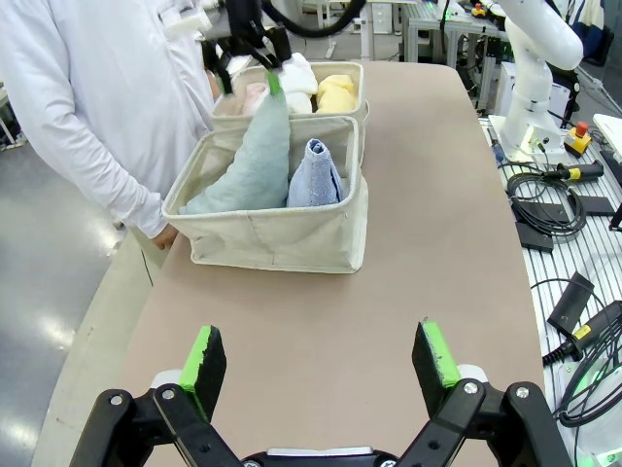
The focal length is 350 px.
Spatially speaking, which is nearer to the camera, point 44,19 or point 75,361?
point 44,19

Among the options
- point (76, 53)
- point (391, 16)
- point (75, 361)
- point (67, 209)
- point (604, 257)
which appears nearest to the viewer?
point (76, 53)

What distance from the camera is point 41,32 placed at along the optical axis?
15.34 inches

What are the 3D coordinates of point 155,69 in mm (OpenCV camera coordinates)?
(-309, -336, 608)

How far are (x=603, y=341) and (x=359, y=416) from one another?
499 millimetres

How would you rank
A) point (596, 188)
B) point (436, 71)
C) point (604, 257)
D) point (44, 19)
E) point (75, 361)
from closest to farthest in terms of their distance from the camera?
point (44, 19)
point (604, 257)
point (596, 188)
point (436, 71)
point (75, 361)

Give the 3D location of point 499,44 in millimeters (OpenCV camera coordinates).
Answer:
(1381, -1403, 2037)

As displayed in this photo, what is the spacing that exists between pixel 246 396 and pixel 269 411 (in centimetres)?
3.6

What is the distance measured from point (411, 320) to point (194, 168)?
0.43 metres

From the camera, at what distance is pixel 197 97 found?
0.75m

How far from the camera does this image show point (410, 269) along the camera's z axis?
0.51 m

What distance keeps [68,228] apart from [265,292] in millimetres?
2198

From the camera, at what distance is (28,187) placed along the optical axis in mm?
2475

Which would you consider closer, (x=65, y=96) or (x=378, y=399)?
(x=378, y=399)

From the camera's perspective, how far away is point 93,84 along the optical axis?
1.714 ft

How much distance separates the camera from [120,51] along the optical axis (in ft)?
1.73

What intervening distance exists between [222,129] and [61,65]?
333mm

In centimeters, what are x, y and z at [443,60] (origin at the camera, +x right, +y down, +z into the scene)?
(118.6, -155.7, 269.8)

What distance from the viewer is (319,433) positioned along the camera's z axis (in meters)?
0.38

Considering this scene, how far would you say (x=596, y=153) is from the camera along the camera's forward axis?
33.25 inches

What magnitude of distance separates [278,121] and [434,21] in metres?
2.07

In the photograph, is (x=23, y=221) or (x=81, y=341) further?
(x=23, y=221)

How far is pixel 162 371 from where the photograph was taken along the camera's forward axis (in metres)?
0.44
